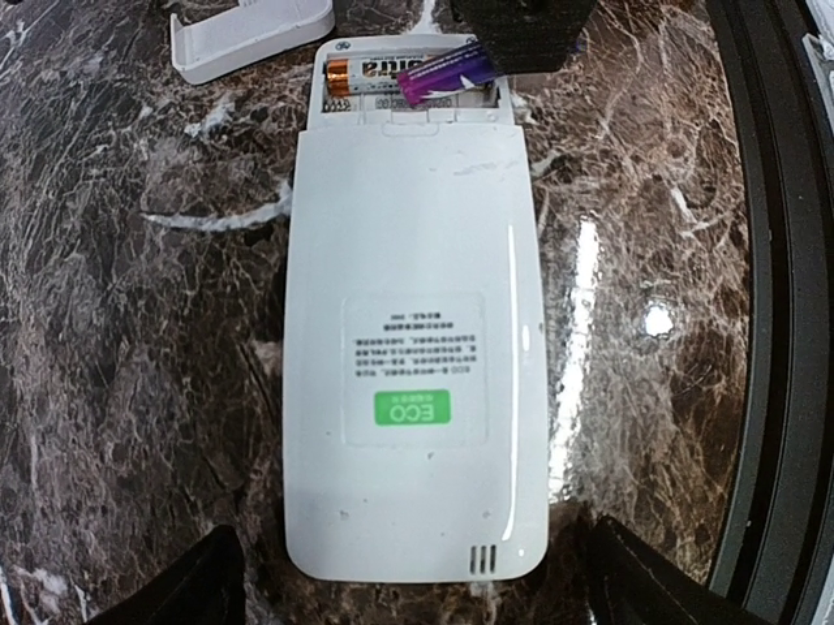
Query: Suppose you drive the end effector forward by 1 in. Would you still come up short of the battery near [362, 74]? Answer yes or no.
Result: yes
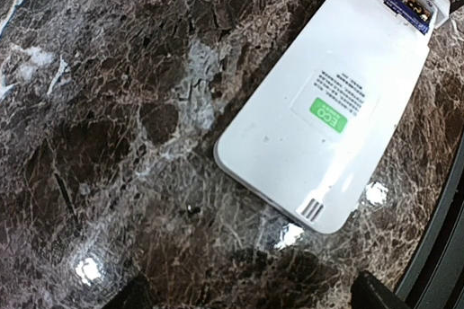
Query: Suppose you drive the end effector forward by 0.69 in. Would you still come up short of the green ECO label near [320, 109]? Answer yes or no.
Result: yes
